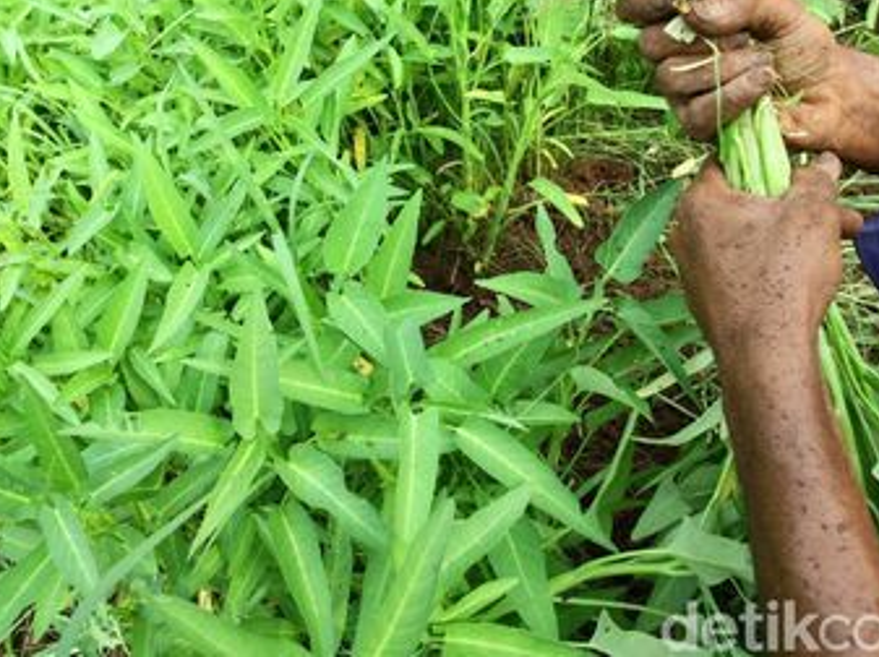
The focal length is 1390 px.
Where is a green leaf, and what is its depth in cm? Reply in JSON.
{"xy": [509, 332], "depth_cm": 66.4}
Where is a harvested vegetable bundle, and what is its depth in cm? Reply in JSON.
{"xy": [755, 136], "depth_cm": 67.1}
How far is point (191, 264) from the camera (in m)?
0.73
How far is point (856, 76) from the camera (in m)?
0.74
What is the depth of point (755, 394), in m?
0.60
